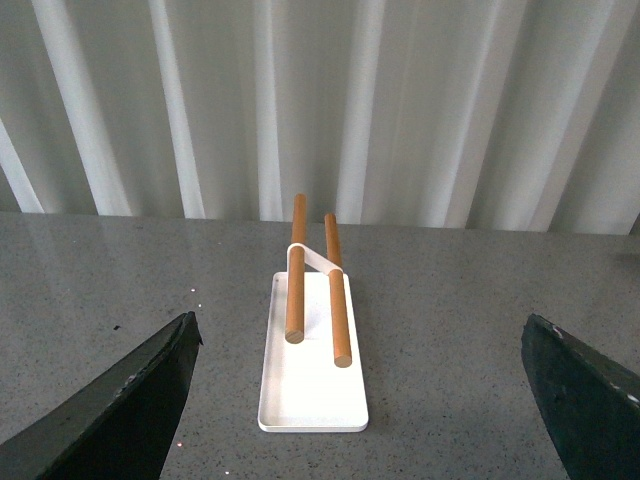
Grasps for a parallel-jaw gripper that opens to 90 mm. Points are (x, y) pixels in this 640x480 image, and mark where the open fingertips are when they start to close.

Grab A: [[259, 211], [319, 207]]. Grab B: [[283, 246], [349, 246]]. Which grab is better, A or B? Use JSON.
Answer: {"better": "B", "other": "misses"}

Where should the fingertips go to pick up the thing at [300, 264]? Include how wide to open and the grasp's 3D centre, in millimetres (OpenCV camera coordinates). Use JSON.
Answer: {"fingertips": [[277, 266], [351, 251]], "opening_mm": 87, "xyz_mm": [-4, 14, 436]}

